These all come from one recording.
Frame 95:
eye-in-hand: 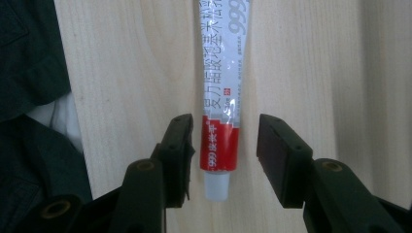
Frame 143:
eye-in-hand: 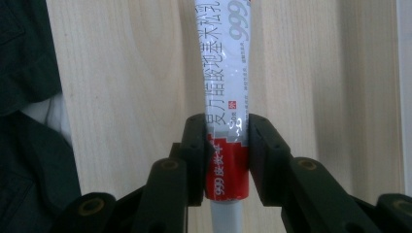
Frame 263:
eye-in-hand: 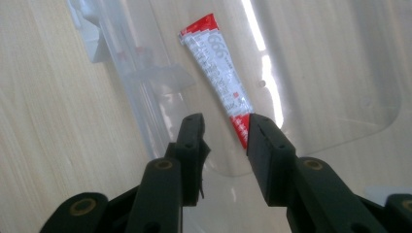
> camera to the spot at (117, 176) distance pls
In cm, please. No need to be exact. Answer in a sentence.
In camera coordinates, the spot at (117, 176) has a depth of 20 centimeters.
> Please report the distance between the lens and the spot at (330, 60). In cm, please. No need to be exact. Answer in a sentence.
Looking through the camera, the spot at (330, 60) is about 18 centimeters away.
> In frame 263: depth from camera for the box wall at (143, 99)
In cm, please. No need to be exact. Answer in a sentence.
Along the camera's viewing axis, the box wall at (143, 99) is 19 centimeters out.
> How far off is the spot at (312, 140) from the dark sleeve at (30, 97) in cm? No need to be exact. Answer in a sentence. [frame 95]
Between the dark sleeve at (30, 97) and the spot at (312, 140), the distance is 23 centimeters.
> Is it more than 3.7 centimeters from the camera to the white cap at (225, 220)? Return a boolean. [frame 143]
True
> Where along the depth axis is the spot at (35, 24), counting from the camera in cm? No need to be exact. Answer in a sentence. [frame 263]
The estimated depth of the spot at (35, 24) from the camera is 19 centimeters.
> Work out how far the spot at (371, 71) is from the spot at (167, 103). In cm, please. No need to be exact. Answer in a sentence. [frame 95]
Going straight from the spot at (371, 71) to the spot at (167, 103) covers 13 centimeters.
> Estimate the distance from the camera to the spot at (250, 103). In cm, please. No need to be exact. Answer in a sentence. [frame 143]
The distance from the camera to the spot at (250, 103) comes out to 14 centimeters.
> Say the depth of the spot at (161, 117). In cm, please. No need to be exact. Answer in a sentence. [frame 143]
The z-distance from the camera to the spot at (161, 117) is 14 centimeters.
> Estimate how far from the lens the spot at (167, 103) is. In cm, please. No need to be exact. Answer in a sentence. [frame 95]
The z-distance from the camera to the spot at (167, 103) is 13 centimeters.
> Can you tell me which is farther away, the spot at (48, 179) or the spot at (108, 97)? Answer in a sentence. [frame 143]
Looking at the spot at (48, 179) and the spot at (108, 97), the one further back is the spot at (48, 179).
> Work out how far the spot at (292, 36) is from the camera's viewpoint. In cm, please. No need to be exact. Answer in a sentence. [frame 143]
The image puts the spot at (292, 36) at a depth of 13 centimeters.
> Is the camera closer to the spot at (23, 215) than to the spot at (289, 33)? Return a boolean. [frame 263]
False
